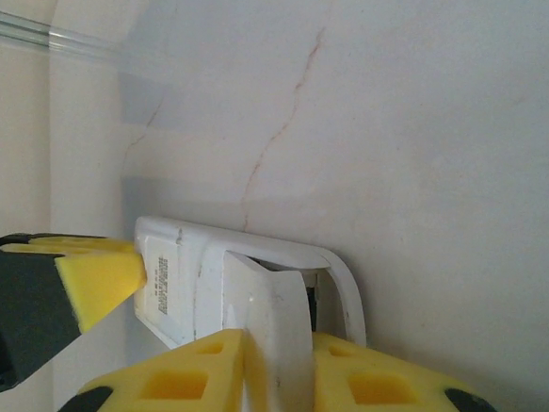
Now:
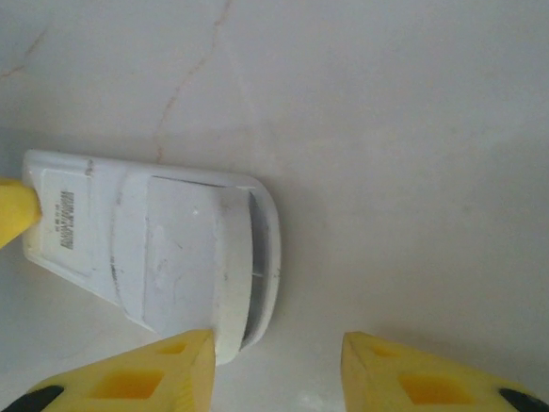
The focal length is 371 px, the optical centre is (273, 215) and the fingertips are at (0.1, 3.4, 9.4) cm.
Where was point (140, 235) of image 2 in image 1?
[217, 310]
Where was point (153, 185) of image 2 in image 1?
[227, 260]
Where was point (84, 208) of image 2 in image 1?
[175, 276]
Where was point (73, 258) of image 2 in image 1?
[168, 324]
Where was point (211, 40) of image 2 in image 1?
[292, 103]
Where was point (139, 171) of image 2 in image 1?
[217, 244]
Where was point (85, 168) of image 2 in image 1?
[176, 236]
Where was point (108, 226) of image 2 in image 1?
[189, 296]
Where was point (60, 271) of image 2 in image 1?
[159, 334]
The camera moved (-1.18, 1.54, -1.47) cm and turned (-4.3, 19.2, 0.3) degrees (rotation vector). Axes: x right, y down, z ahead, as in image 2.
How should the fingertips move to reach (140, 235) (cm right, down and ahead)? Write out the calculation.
Same point in image 1: (217, 310)
Lens distortion: small
With the camera's turn undone = (217, 310) rotated by (4.3, -19.2, -0.3) degrees = (80, 290)
Disparity in x = 80 - 140 = -60 px
Pixels from centre = 80 - 273 = -193 px
Depth = (focal length · move right - pixels from centre · move ahead) / disparity = (371 · (-1.18) - (-193) · (-1.47)) / (-60) = (-437.78 - 283.71) / (-60) = -721.49 / (-60) = 12.0 cm
Right of the camera = (x - centre x) · depth / focal length = (140 - 273) · 12.0 / 371 = -4.3 cm
Down from the camera = (y - centre y) · depth / focal length = (235 - 215) · 12.0 / 371 = 0.6 cm
Offset = (right, down, depth) - fingertips = (-4.3, 0.6, 12.0) - (0.1, 3.4, 9.4) = (-4.4, -2.8, 2.6) cm
Would closing now pinch that exact spot? no
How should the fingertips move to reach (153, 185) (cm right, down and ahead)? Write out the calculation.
Same point in image 1: (227, 260)
Lens distortion: small
With the camera's turn undone = (227, 260) rotated by (4.3, -19.2, -0.3) degrees = (91, 236)
Disparity in x = 91 - 153 = -62 px
Pixels from centre = 91 - 273 = -182 px
Depth = (focal length · move right - pixels from centre · move ahead) / disparity = (371 · (-1.18) - (-182) · (-1.47)) / (-62) = (-437.78 - 267.54) / (-62) = -705.32 / (-62) = 11.4 cm
Right of the camera = (x - centre x) · depth / focal length = (153 - 273) · 11.4 / 371 = -3.7 cm
Down from the camera = (y - centre y) · depth / focal length = (185 - 215) · 11.4 / 371 = -0.9 cm
Offset = (right, down, depth) - fingertips = (-3.7, -0.9, 11.4) - (0.1, 3.4, 9.4) = (-3.8, -4.3, 2.0) cm
Would closing now pinch that exact spot? no
